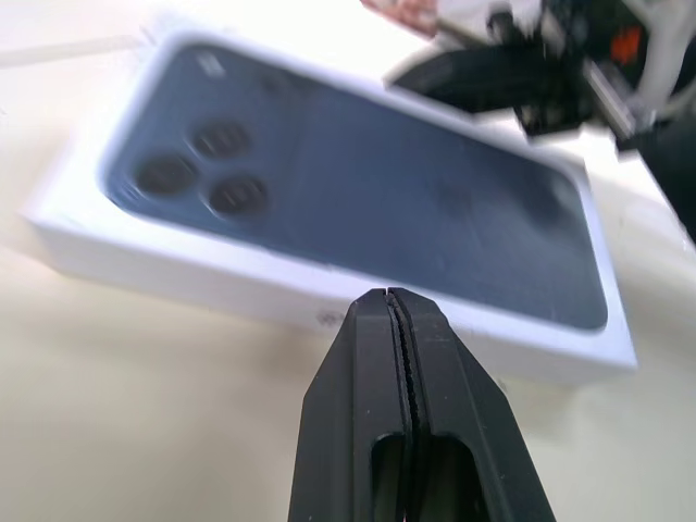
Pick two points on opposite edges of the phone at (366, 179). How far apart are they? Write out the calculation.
Actual size ≈ 15.2 cm
Edges: (137, 117), (591, 240)
Apparent size = √((591 - 137)² + (240 - 117)²) = 470 px
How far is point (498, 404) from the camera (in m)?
0.07
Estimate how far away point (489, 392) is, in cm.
6.7
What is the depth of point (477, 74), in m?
0.17
